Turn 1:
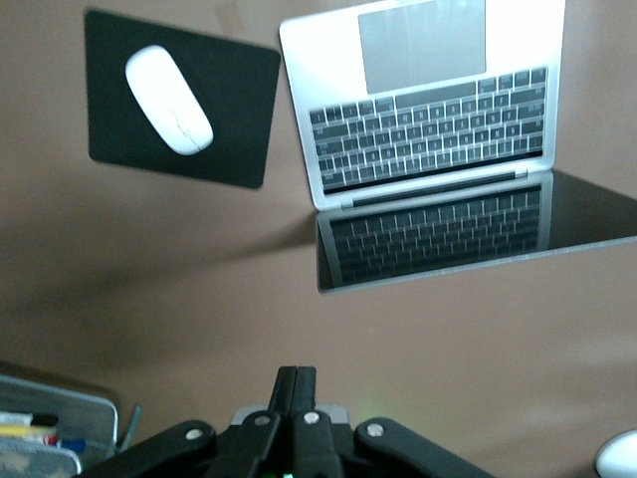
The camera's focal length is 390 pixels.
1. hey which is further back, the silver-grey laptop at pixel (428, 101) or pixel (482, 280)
Pixel (482, 280)
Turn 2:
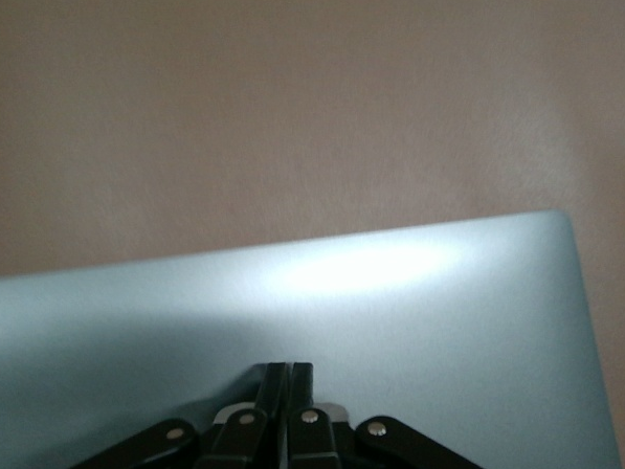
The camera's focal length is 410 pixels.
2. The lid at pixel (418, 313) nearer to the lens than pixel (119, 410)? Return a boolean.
False
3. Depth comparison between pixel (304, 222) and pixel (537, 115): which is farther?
Pixel (537, 115)
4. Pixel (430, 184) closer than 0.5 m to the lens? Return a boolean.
True
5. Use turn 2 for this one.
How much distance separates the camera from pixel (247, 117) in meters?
0.189 m
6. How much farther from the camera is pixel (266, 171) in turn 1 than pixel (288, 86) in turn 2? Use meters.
0.275 m
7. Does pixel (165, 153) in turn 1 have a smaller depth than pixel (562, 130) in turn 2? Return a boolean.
False
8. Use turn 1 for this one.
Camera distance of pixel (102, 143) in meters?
0.450 m
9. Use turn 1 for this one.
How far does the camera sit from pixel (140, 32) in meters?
0.405 m
